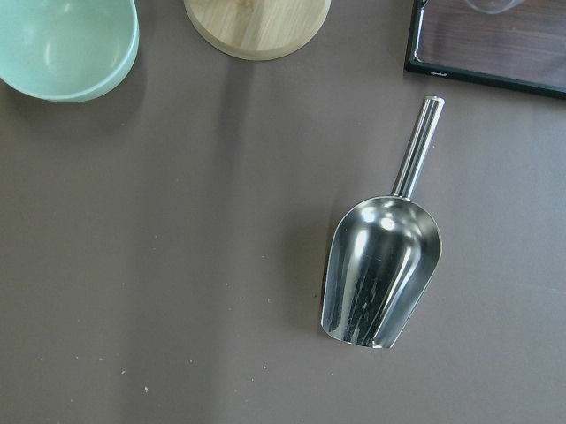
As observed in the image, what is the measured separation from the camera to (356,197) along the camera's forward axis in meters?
0.407

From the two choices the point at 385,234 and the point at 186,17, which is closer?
the point at 385,234

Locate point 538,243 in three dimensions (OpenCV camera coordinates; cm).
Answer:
(25.5, 3.3, 41.0)

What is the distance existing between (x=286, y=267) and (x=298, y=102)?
165mm

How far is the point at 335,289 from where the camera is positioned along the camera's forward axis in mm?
384

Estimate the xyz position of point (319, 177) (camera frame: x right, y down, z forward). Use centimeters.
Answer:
(3.6, -3.3, 40.7)

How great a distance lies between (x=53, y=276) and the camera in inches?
15.39

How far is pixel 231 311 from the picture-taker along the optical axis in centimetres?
39.5

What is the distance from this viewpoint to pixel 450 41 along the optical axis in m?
0.414

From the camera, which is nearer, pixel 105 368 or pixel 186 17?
pixel 105 368

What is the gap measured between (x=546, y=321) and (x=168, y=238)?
0.383 m

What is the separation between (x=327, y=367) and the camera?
39.4cm

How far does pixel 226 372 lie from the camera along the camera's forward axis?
1.282 ft

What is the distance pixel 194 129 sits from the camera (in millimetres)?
406

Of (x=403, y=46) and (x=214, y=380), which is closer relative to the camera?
(x=214, y=380)

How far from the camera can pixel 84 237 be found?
15.54 inches

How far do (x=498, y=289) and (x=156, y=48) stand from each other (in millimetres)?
418

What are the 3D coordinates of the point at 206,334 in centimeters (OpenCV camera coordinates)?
(-7.4, 11.9, 39.3)

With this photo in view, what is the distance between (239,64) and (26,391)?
37.6 centimetres

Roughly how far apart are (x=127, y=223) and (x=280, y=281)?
159 millimetres

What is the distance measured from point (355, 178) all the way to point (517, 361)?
24.0 centimetres
